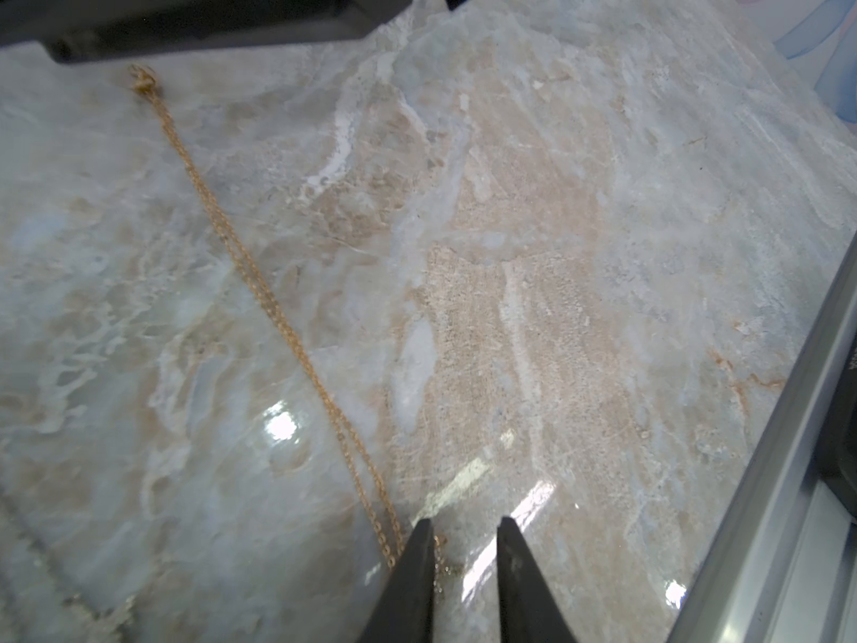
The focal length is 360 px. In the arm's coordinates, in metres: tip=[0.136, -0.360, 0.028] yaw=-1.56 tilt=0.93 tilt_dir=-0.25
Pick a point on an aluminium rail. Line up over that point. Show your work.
Aluminium rail: at (795, 446)
Where the gripper would land: (448, 525)
Error right in the picture: about 0.175 m
Error up in the picture: about 0.028 m
Picture right, in the arm's axes = (cos(yaw), sin(yaw)) = (cos(-1.56), sin(-1.56)) = (0.011, -1.000)
Picture up, in the arm's axes = (-sin(yaw), cos(yaw)) = (1.000, 0.011)
Move = error right * picture right + error up * picture up = 0.175 * (0.011, -1.000) + 0.028 * (1.000, 0.011) = (0.030, -0.175) m
Target = tip + move = (0.136, -0.360) + (0.030, -0.175) = (0.166, -0.535) m
Distance to move = sqrt(0.030^2 + (-0.175)^2) = 0.178 m
Lined up before the move (within 0.02 m)? 0.178 >= 0.02, so no
